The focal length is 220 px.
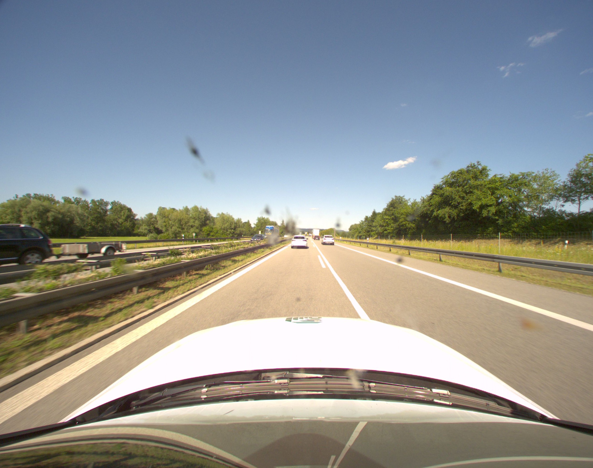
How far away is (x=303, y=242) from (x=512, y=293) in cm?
1669

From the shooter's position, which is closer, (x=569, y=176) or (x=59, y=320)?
(x=59, y=320)

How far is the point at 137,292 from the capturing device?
513 cm

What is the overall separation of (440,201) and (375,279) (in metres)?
53.3

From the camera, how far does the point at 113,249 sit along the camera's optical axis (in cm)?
1288

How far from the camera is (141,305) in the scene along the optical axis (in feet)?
14.5

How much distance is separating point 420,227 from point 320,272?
65974 millimetres

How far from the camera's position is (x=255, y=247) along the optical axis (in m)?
15.3

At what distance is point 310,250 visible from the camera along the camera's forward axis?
21.2 meters

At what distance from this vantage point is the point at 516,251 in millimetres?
14958

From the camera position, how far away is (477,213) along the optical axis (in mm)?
41618

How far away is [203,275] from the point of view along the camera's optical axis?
24.5 ft

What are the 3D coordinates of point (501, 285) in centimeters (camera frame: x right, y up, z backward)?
(603, -155, -666)

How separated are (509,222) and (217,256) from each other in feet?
165

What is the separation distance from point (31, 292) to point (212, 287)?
3.57 m

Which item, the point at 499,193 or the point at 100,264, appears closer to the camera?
the point at 100,264

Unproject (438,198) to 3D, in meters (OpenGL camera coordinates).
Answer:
(31.86, 7.78, -51.35)

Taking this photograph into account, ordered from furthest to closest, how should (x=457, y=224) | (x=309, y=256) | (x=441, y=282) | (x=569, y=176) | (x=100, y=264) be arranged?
(x=457, y=224), (x=569, y=176), (x=309, y=256), (x=441, y=282), (x=100, y=264)

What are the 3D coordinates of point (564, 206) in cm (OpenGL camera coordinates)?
(3627, 355, -3049)

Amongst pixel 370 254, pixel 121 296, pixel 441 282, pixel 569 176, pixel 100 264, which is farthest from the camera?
pixel 569 176

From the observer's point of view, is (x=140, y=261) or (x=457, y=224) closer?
(x=140, y=261)

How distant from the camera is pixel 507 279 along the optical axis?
24.6 ft

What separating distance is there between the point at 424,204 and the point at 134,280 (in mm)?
63974
